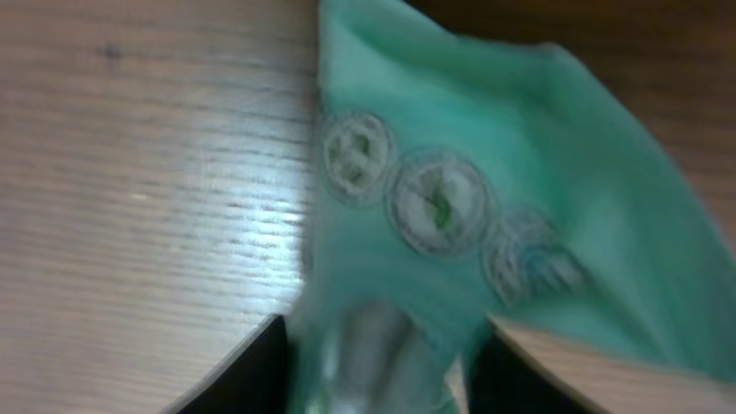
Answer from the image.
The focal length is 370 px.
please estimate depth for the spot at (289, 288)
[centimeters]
11.0 cm
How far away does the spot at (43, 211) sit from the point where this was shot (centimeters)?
10.3 cm
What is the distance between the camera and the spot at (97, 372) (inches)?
5.2 in
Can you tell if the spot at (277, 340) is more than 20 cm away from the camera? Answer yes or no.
No
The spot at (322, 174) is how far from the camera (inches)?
3.6 in
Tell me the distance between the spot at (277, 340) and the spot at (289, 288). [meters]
0.030 m
